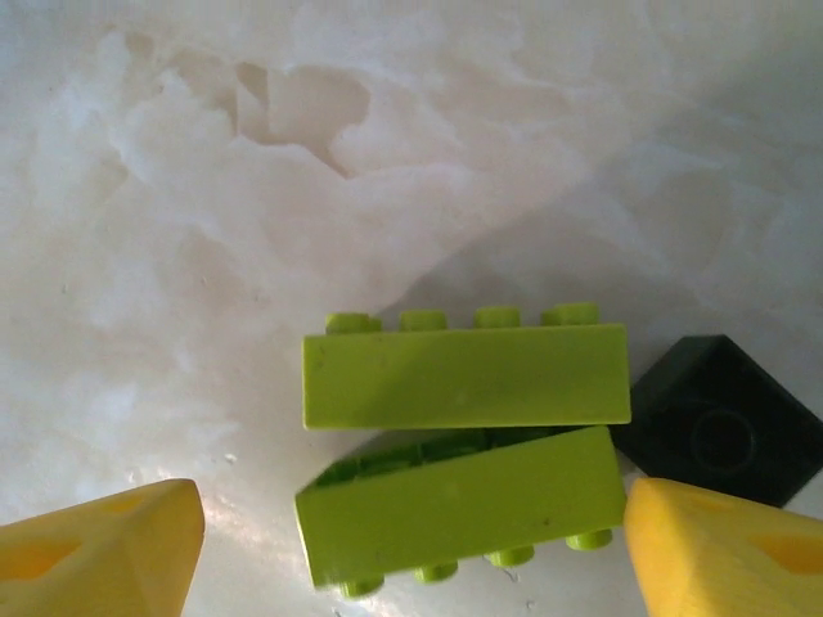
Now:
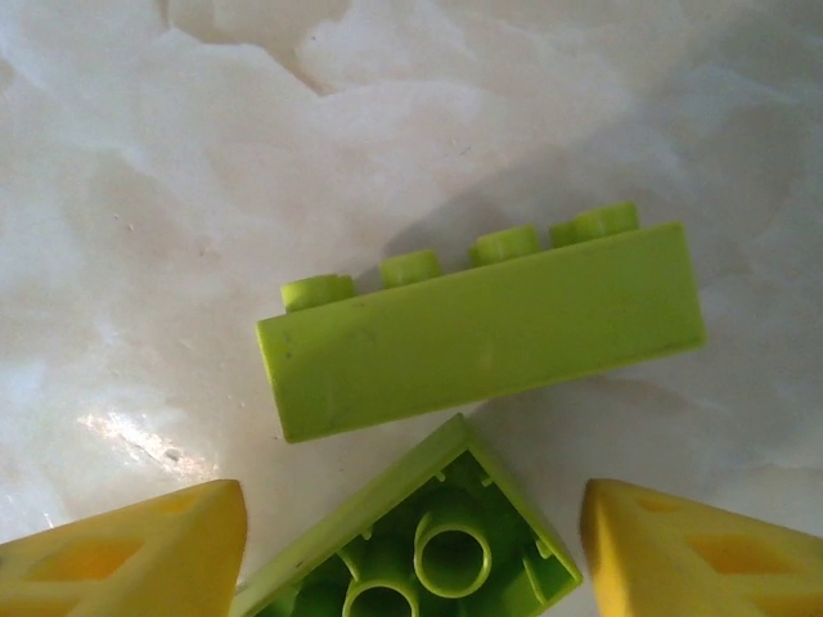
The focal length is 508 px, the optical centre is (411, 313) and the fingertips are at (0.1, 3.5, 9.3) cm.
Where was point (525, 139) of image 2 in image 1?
[503, 203]
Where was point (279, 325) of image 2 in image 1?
[318, 342]
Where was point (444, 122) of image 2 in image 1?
[440, 194]
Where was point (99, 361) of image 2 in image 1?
[177, 384]
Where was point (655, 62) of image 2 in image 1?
[603, 142]
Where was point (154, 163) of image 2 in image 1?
[224, 233]
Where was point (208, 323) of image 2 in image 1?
[259, 352]
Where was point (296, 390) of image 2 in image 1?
[321, 392]
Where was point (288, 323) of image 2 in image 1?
[320, 340]
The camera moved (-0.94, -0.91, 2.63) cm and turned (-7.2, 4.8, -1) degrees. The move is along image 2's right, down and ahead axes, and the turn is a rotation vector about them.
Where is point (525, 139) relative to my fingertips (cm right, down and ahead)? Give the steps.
In image 1: (503, 203)
Lens distortion: small
Corrected for the turn = (503, 203) rotated by (7.2, -4.8, 1) degrees = (465, 137)
Shift in x = 465 − 525 = -60 px
Pixels from centre = 465 − 411 = 54 px
Depth = (focal length × move right − pixels from centre × move ahead) ÷ shift = (508 × (-0.94) − 54 × 2.63) ÷ (-60) = (-477.52 − 142.02) ÷ (-60) = -619.54 ÷ (-60) = 10.3 cm
Right of the camera = (x − centre x) × depth ÷ focal length = (525 − 411) × 10.3 ÷ 508 = 2.3 cm
Down from the camera = (y − centre y) × depth ÷ focal length = (139 − 313) × 10.3 ÷ 508 = -3.5 cm
Offset = (right, down, depth) − fingertips = (2.3, -3.5, 10.3) − (0.1, 3.5, 9.3) = (2.2, -7.0, 1.0) cm
Between the fingers? no
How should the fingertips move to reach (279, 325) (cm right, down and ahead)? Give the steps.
In image 1: (318, 342)
Lens distortion: small
Corrected for the turn = (318, 342) rotated by (7.2, -4.8, 1) degrees = (273, 276)
Shift in y = 276 − 325 = -49 px
Pixels from centre = 276 − 313 = -37 px
Depth = (focal length × move down − pixels from centre × move ahead) ÷ shift = (508 × (-0.91) − (-37) × 2.63) ÷ (-49) = (-462.28 − (-97.31)) ÷ (-49) = -364.97 ÷ (-49) = 7.4 cm
Right of the camera = (x − centre x) × depth ÷ focal length = (279 − 411) × 7.4 ÷ 508 = -1.9 cm
Down from the camera = (y − centre y) × depth ÷ focal length = (325 − 313) × 7.4 ÷ 508 = 0.2 cm
Offset = (right, down, depth) − fingertips = (-1.9, 0.2, 7.4) − (0.1, 3.5, 9.3) = (-2.0, -3.3, -1.9) cm
Between the fingers? no
